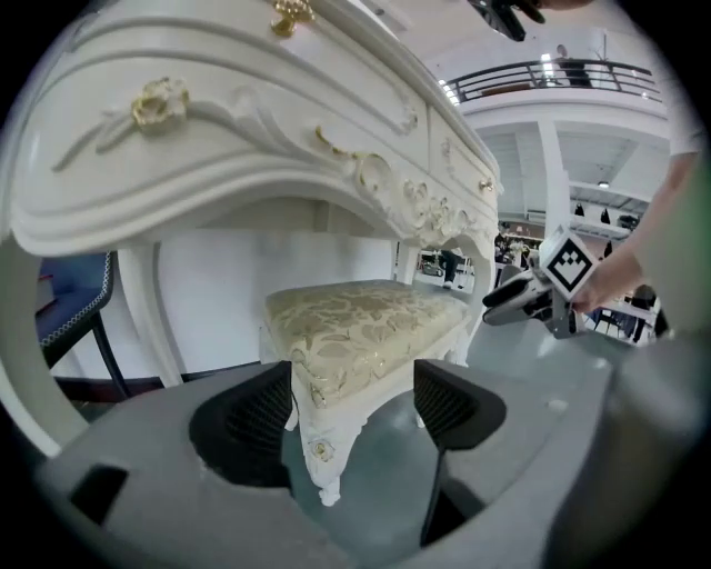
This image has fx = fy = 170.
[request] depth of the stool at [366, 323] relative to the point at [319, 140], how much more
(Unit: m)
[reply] Roughly 0.110 m farther from the camera.
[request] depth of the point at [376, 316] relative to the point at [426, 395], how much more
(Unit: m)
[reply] Roughly 0.139 m farther from the camera.
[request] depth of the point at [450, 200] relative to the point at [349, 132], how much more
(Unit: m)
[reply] Roughly 0.119 m farther from the camera.
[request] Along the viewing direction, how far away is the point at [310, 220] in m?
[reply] Estimated at 0.491 m.
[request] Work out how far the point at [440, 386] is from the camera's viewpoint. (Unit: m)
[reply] It's about 0.063 m away.
